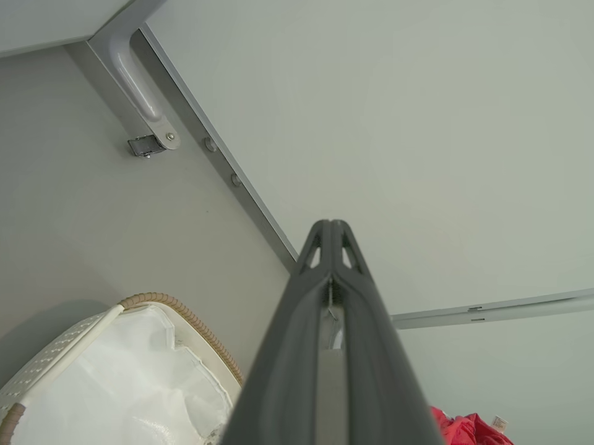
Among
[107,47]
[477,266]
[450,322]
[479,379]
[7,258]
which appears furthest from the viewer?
[479,379]

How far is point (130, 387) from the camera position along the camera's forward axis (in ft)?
1.382

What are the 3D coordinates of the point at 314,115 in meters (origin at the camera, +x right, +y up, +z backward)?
(0.036, 0.213, -0.584)

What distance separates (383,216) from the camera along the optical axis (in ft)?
2.226

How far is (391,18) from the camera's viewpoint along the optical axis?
451 millimetres

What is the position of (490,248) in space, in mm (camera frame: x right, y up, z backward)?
(443, -59, -650)

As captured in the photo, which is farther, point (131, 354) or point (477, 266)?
point (477, 266)

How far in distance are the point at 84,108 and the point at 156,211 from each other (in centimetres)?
20.9

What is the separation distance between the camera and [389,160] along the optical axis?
23.45 inches

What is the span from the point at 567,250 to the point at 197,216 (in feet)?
2.650

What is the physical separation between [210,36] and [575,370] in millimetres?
1289

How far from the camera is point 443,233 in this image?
2.172ft

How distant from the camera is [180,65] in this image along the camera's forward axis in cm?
59.7

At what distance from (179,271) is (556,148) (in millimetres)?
731

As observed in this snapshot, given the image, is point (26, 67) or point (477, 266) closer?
point (26, 67)

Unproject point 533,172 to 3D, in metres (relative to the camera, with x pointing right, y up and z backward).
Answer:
(0.446, 0.094, -0.520)

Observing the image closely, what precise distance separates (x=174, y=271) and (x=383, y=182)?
0.454 meters

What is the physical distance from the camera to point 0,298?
38.0 cm

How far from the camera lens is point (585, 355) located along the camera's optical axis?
2.509 ft

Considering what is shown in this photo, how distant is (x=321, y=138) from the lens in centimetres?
60.9

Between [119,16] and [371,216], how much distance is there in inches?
22.23

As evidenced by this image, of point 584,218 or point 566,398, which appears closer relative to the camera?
point 584,218

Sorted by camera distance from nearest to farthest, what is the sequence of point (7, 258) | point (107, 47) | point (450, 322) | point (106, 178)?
point (7, 258) → point (107, 47) → point (106, 178) → point (450, 322)
